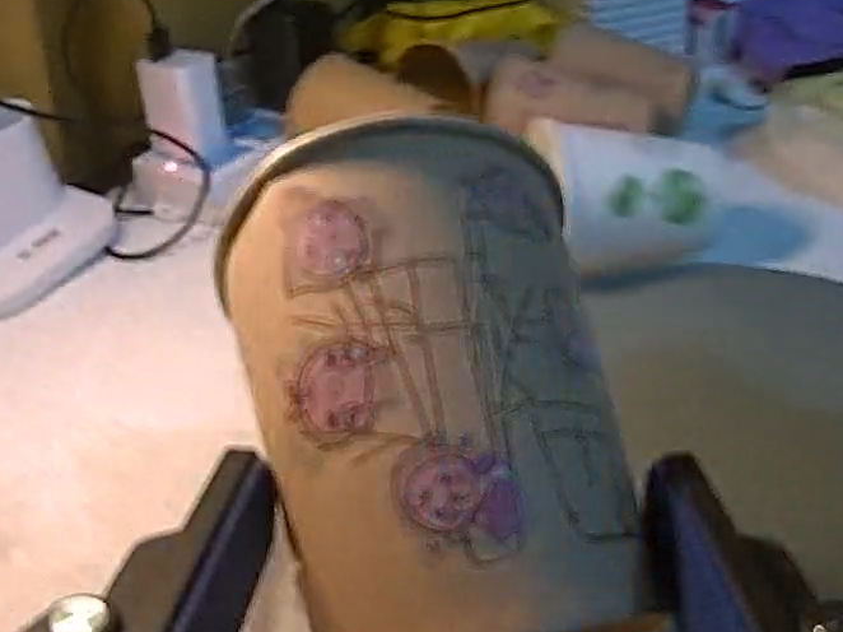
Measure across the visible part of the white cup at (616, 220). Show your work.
Real size ≈ 6.1 cm
Opposite edges: (608, 271), (630, 134)
Apparent size = √((630 - 608)² + (271 - 134)²) = 139 px
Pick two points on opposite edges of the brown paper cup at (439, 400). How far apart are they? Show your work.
Real size ≈ 5.1 cm
Opposite edges: (265, 445), (596, 360)
Apparent size = √((596 - 265)² + (445 - 360)²) = 342 px
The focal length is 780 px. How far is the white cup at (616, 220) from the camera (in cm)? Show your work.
Distance = focal length × real size / apparent size = 780 × 6.1 / 139 = 34.2 cm
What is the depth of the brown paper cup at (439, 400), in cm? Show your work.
Distance = focal length × real size / apparent size = 780 × 5.1 / 342 = 11.6 cm
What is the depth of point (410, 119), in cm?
12.5
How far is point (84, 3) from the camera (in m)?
0.40
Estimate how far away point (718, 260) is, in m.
0.36
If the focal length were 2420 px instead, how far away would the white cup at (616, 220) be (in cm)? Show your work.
Distance = focal length × real size / apparent size = 2420 × 6.1 / 139 = 106.2 cm
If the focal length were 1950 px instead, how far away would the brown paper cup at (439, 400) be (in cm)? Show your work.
Distance = focal length × real size / apparent size = 1950 × 5.1 / 342 = 29.1 cm
